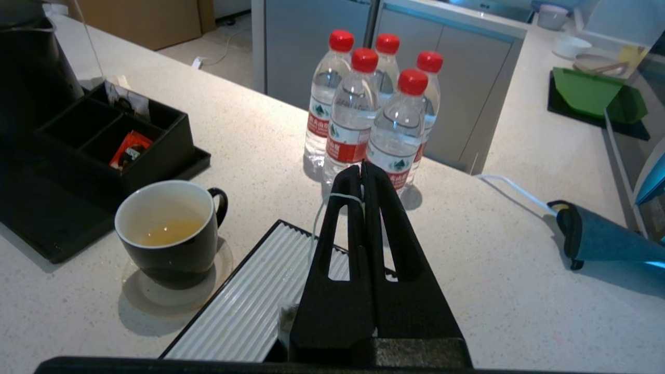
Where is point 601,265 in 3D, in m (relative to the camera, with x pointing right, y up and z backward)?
(0.367, -0.106, -0.451)

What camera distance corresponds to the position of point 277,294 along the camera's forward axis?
0.710ft

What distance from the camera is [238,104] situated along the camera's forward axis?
0.663 m

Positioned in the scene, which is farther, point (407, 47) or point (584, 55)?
point (407, 47)

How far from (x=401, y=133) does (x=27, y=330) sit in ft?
1.432

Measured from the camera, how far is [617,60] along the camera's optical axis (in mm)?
1021

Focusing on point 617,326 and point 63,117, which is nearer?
point 617,326

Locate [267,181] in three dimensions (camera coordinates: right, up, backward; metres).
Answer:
(-0.101, 0.011, -0.514)

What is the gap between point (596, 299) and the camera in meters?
0.411

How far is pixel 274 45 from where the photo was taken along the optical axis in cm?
180.4

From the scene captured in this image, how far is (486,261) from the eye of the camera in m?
0.443

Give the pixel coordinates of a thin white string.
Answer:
(345, 195)

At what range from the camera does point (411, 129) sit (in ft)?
1.269

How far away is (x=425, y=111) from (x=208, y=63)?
256.8 centimetres

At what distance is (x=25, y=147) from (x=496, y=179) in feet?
2.400

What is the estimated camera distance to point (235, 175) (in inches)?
20.29

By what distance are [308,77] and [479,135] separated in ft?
3.021

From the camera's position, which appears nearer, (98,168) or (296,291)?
(296,291)
